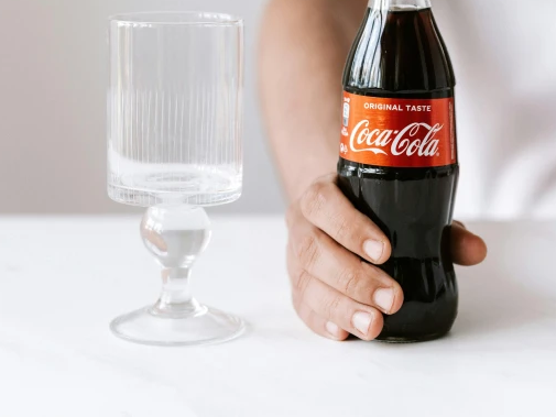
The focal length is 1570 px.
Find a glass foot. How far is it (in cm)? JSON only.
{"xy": [177, 327], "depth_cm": 79.7}
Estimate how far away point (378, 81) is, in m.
0.764
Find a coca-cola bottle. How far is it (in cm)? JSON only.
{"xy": [404, 134], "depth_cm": 75.6}
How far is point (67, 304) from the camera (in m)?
0.842
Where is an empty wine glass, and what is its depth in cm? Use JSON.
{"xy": [176, 154], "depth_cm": 77.9}
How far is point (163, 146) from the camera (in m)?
0.778
